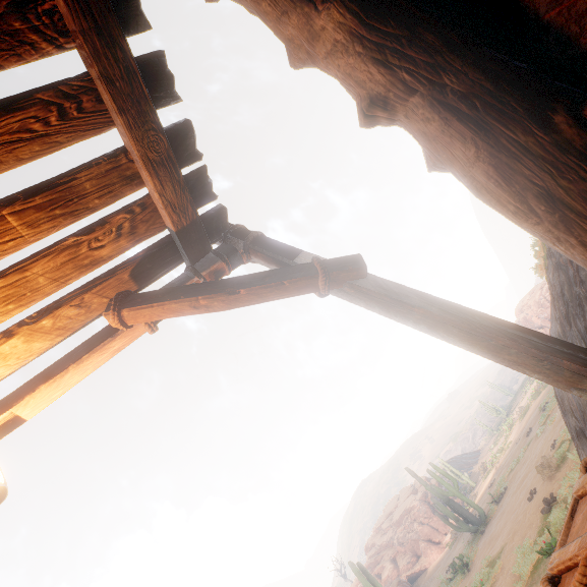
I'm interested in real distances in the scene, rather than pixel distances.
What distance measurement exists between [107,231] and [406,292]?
244 cm

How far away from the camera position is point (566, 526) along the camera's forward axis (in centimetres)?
168

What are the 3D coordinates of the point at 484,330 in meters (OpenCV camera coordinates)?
(1.24, 0.24, 2.10)

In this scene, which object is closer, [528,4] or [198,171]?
[528,4]

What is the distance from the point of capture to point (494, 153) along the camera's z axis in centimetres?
122

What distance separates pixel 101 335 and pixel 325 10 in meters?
2.73

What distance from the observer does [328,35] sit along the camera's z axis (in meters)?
1.41

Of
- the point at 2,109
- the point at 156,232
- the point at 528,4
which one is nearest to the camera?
the point at 528,4

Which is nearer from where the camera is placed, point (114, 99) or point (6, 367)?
point (114, 99)

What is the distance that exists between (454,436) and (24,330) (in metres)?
79.5

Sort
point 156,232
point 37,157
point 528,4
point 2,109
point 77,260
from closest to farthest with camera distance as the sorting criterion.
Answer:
point 528,4, point 2,109, point 37,157, point 77,260, point 156,232

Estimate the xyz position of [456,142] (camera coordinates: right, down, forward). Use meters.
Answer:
(0.63, -0.58, 1.29)

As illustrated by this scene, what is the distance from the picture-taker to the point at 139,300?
2715 mm

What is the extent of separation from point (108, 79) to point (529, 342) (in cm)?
316

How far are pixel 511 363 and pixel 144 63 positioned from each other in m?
3.27

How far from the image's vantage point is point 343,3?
1.31 metres

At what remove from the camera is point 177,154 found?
2830mm

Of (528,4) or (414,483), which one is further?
(414,483)

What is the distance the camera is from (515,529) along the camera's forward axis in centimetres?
949

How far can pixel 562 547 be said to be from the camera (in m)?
1.51

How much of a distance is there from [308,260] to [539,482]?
1213 centimetres

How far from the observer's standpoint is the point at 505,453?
71.6ft

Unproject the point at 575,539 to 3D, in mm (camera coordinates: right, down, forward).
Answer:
(1291, 1130, 1439)
